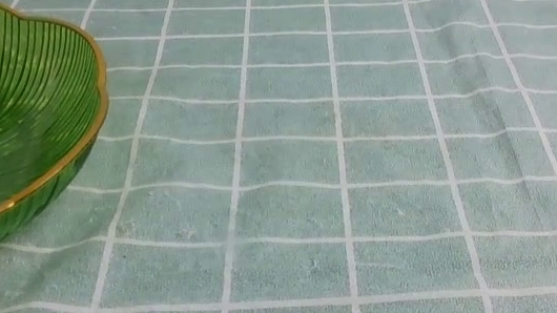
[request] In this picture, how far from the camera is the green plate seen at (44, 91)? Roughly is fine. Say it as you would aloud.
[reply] forty-seven centimetres
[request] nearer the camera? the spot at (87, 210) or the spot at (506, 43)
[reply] the spot at (87, 210)
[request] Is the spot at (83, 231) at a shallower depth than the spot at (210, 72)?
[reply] yep
